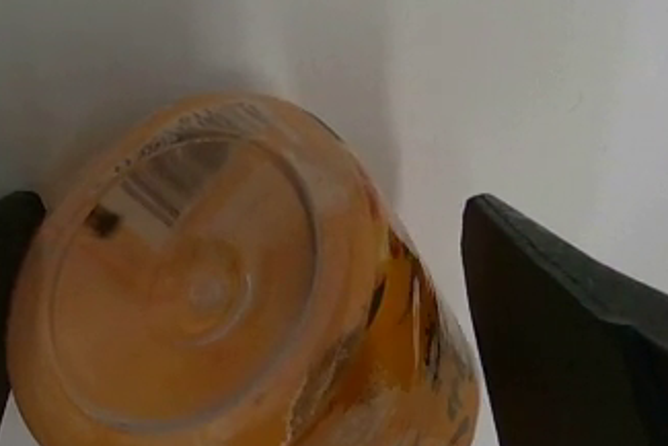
Are the gripper fingertips closer than 2.6 cm to the orange bottle at pixel (241, 317)?
Answer: no
